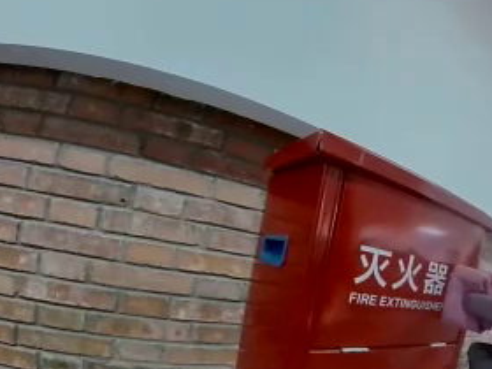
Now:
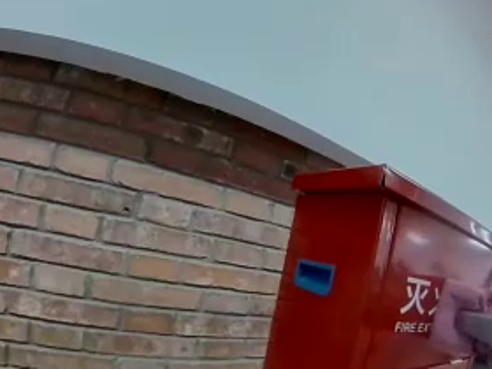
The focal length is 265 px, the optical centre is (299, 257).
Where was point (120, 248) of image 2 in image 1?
[117, 236]
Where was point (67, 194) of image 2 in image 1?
[69, 188]
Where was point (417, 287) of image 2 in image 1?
[374, 257]
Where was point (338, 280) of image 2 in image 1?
[289, 250]
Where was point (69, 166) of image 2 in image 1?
[71, 162]
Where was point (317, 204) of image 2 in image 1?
[280, 181]
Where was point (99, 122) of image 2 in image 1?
[97, 122]
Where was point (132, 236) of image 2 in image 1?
[128, 225]
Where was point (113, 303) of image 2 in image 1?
[111, 287]
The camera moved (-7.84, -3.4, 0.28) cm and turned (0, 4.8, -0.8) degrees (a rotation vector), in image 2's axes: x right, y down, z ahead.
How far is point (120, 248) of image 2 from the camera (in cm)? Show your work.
In image 1: (117, 236)
Lens distortion: too large to triangulate
Depth by eye ~ 47.9 cm
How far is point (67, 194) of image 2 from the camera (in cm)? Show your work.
In image 1: (69, 188)
Lens distortion: too large to triangulate
Depth by eye ~ 41.1 cm
